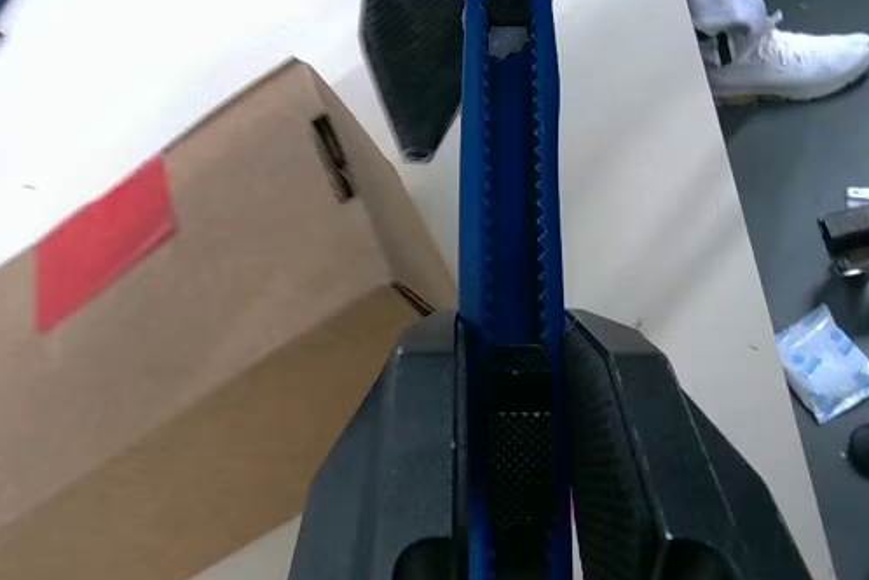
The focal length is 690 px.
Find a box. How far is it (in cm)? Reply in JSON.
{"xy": [131, 402], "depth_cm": 16.5}
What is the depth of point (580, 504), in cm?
7.9
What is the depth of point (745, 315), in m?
0.17
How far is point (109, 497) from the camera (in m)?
0.17
